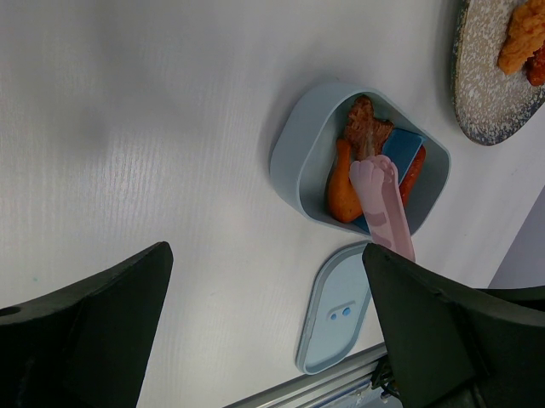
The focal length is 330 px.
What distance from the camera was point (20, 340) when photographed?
5.8 cm

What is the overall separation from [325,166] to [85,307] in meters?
0.228

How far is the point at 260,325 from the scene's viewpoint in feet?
1.091

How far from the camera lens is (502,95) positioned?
0.383 meters

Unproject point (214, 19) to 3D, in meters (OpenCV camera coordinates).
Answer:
(-0.034, -0.107, 0.187)

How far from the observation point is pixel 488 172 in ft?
1.534

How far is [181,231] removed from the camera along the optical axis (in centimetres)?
23.5

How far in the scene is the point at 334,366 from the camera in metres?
0.465

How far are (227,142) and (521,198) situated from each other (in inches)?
23.48

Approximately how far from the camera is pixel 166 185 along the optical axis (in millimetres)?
215

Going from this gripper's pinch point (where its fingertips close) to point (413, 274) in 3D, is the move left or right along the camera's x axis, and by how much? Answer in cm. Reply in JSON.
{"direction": "right", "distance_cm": 4.5}

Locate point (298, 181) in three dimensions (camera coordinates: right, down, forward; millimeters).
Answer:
(16, -17, 218)

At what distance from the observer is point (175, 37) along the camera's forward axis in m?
0.180

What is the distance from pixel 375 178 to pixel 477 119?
0.700ft

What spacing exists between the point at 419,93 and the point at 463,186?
0.194 metres

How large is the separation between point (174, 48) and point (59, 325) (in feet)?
0.528

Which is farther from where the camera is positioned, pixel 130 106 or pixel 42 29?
pixel 130 106

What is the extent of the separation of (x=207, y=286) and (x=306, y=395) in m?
0.286

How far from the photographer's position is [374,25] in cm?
24.9

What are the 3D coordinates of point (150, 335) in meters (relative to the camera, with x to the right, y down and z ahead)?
(-0.046, 0.047, 0.122)

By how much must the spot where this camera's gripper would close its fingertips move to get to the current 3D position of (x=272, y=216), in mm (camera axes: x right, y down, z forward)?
(1, -12, 128)

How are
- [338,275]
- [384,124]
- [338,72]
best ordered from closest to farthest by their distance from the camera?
1. [338,72]
2. [384,124]
3. [338,275]

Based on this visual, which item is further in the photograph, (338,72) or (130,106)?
(338,72)

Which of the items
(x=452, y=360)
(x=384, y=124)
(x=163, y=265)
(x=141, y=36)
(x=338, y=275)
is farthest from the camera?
(x=338, y=275)

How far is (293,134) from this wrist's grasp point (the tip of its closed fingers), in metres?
0.106

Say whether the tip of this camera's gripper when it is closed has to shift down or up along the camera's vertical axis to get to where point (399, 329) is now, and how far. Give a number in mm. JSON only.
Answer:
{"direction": "down", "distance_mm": 22}

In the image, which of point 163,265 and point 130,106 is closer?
point 163,265
